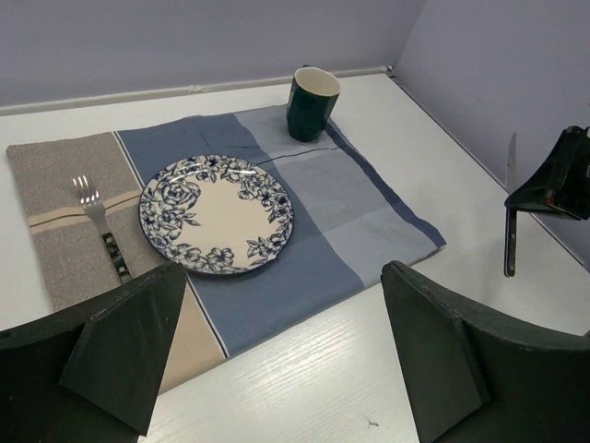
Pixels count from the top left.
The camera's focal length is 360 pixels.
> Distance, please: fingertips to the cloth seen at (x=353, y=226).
Approx. 43 cm
